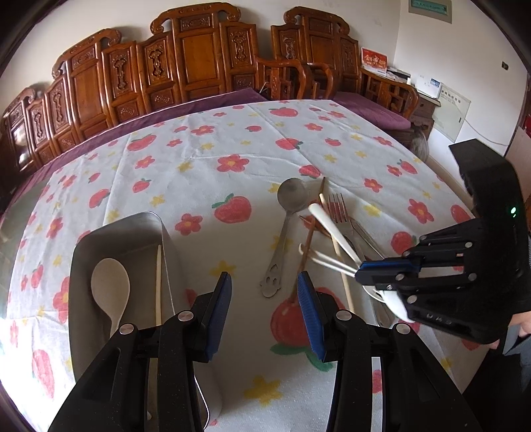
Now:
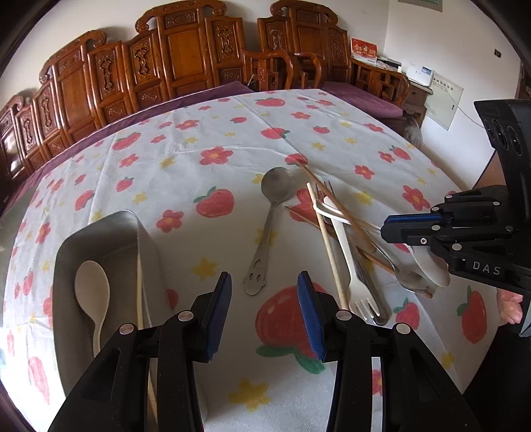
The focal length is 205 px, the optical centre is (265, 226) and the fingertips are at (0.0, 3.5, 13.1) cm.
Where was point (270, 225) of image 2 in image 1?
[285, 233]
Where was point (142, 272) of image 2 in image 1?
[162, 272]
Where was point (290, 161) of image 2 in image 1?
[304, 172]
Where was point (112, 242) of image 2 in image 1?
[133, 242]
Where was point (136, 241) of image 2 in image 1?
[160, 242]
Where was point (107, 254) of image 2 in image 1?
[125, 252]
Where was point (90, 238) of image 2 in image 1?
[109, 237]
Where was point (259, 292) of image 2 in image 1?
[275, 295]
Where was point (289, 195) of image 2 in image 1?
[304, 206]
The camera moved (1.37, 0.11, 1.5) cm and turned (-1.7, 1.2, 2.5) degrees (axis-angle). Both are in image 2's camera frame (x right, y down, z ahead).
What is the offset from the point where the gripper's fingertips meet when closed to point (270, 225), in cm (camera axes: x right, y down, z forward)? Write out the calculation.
Same point in image 1: (285, 233)
Lens distortion: small
Without the rotation = (285, 233) rotated by (1.7, -1.2, -2.5) degrees = (281, 226)
Parallax in x = 281 - 270 = 11 px
Pixels from centre = 281 - 265 = 16 px
Depth = (focal length × move right - pixels from centre × move ahead) / parallax = (205 × 1.37 - 16 × 1.5) / 11 = (280.85 - 24) / 11 = 256.85 / 11 = 23.4 cm
Right of the camera = (x - centre x) × depth / focal length = (270 - 265) × 23.4 / 205 = 0.6 cm
Down from the camera = (y - centre y) × depth / focal length = (225 - 226) × 23.4 / 205 = -0.1 cm
From the fingertips = (right, down, depth) - fingertips = (0.6, -0.1, 23.4) - (0.0, 3.5, 13.1) = (0.6, -3.6, 10.3) cm
Between the fingers? no
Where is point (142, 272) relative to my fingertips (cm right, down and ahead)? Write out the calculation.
Same point in image 1: (162, 272)
Lens distortion: too large to triangulate
Depth by eye ≈ 13.0 cm
Right of the camera ≈ -9.2 cm
Down from the camera ≈ 3.5 cm
From the fingertips = (right, down, depth) - fingertips = (-9.2, 3.5, 13.0) - (0.0, 3.5, 13.1) = (-9.2, 0.0, -0.1) cm
Between the fingers? no
